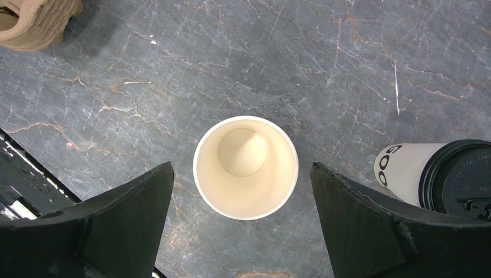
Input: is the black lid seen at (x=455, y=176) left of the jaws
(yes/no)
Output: No
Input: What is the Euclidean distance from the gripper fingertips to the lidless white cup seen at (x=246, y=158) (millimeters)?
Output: 169mm
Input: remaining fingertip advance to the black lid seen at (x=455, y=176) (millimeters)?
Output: 27mm
